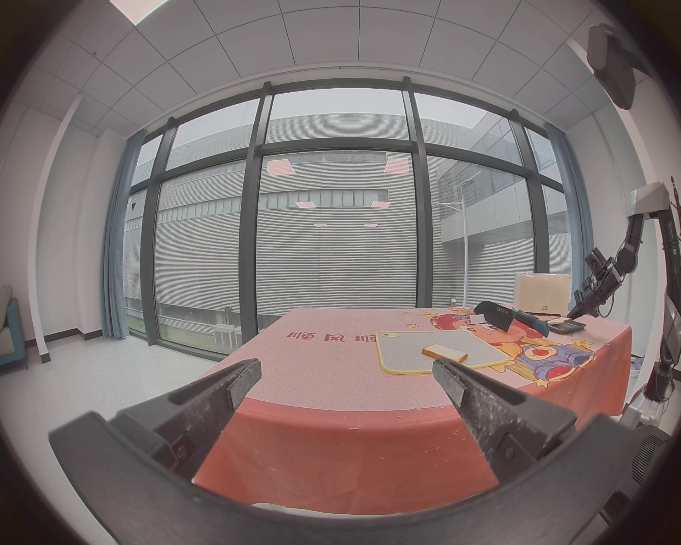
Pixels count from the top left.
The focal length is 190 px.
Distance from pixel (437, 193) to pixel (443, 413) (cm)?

About 170.0 centimeters.

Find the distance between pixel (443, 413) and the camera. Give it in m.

That's 0.177 meters.

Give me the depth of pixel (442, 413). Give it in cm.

I'd say 17.7 centimeters.

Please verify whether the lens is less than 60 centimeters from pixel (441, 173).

nope

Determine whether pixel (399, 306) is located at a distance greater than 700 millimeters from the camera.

yep

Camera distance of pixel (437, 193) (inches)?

Approximately 56.9 inches.

